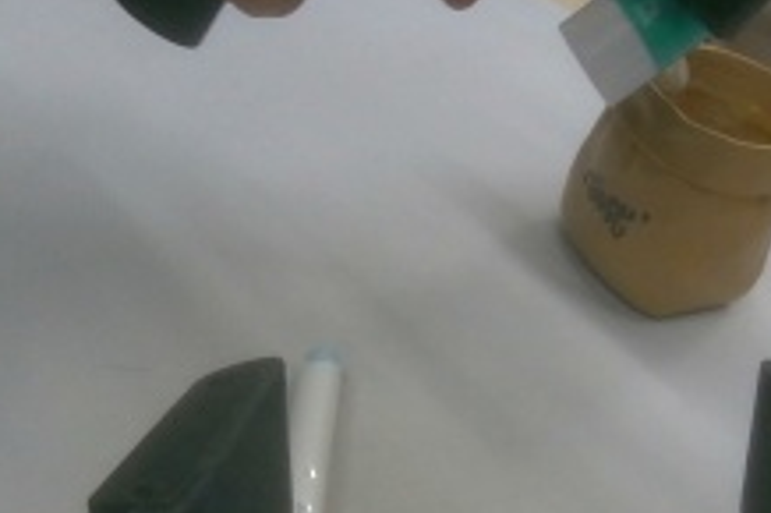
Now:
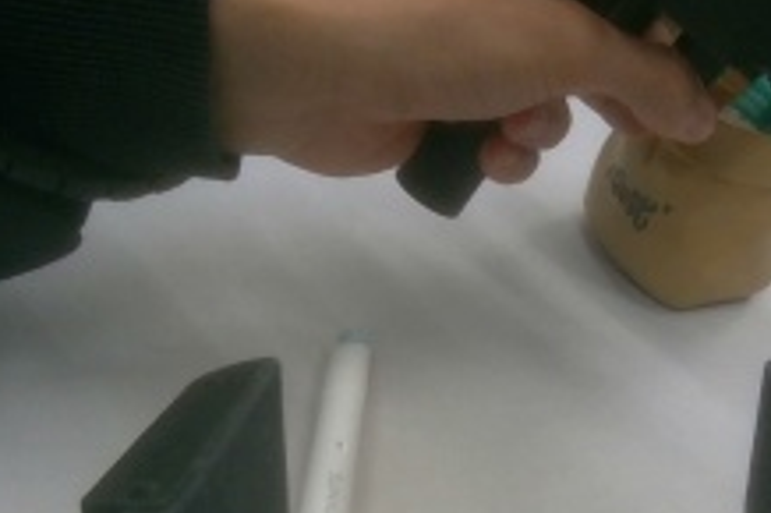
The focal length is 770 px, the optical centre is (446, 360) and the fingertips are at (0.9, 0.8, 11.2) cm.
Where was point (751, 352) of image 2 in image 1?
[733, 359]
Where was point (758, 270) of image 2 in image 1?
[737, 279]
